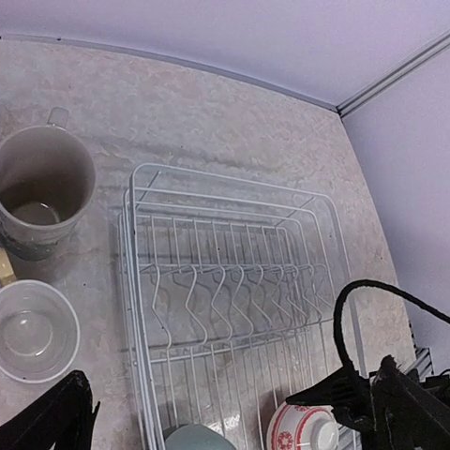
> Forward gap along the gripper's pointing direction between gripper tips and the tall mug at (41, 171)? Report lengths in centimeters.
Something like 21.5 cm.
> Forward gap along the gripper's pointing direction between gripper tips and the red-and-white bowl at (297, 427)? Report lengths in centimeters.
Something like 15.2 cm.
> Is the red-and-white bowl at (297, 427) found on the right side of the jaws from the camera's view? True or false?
true
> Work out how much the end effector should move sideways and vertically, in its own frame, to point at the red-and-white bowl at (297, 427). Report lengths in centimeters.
Move 9.0 cm to the right and 30.6 cm down.
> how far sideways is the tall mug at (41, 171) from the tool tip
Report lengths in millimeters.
Close to 178 mm to the left.
